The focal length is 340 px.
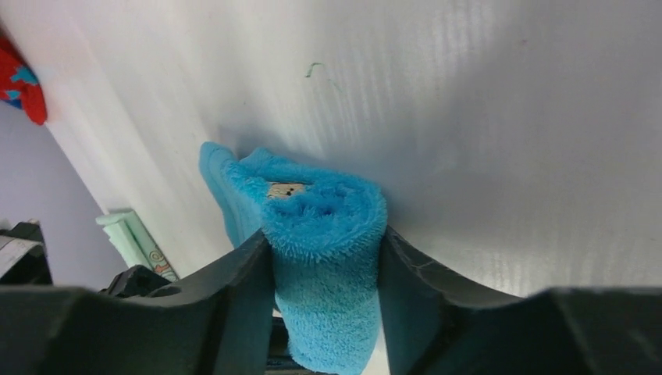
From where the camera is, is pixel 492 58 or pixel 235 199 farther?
pixel 235 199

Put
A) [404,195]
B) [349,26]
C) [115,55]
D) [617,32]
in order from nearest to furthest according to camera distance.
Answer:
1. [617,32]
2. [349,26]
3. [404,195]
4. [115,55]

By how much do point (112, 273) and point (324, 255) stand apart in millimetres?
723

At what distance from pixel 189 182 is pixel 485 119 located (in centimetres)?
23.3

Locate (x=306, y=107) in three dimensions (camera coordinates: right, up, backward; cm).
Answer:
(-1.0, 3.5, -14.5)

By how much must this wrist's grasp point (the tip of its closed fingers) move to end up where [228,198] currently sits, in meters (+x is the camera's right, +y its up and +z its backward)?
(-0.053, 0.011, -0.032)

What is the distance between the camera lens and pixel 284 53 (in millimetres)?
137

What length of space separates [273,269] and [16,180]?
0.665 m

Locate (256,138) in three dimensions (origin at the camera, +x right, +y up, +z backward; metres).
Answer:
(-0.039, 0.027, -0.180)

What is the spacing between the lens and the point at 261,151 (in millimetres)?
175

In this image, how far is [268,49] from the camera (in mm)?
142

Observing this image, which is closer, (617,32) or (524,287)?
(617,32)

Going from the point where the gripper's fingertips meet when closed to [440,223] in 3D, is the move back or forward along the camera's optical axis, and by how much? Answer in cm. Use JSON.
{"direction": "back", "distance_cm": 2.0}

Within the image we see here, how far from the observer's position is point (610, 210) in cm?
9.0

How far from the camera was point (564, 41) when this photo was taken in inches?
3.11

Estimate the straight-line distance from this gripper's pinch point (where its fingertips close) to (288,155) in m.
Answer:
0.043

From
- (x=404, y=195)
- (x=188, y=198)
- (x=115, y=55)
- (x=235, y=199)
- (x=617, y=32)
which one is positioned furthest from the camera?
(x=188, y=198)

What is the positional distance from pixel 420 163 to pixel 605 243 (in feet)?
0.192

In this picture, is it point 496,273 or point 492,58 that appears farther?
point 496,273

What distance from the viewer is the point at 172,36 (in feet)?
0.599

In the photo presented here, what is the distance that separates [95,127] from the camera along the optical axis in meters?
0.364

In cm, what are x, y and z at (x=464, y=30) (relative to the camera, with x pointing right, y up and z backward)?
(3.7, 4.3, -9.1)

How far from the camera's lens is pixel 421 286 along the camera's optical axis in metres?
0.078

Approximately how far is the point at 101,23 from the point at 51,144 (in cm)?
49.0

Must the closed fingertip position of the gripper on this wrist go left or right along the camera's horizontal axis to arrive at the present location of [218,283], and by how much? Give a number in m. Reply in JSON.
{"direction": "left", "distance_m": 0.025}

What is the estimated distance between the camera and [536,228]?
0.106 metres

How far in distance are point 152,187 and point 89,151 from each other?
0.562 feet
